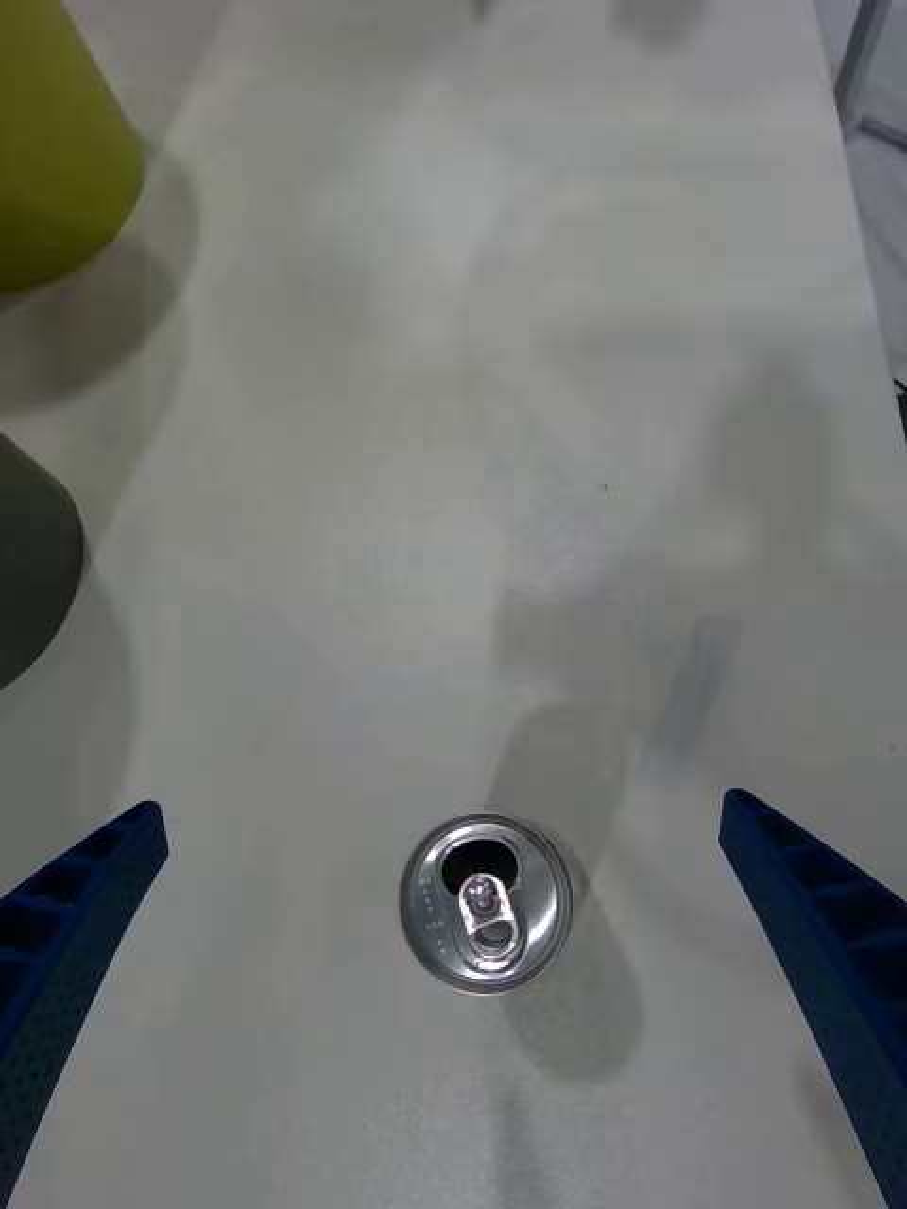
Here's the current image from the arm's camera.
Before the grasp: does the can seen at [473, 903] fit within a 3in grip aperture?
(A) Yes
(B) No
A

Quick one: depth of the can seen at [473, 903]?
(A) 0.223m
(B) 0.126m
A

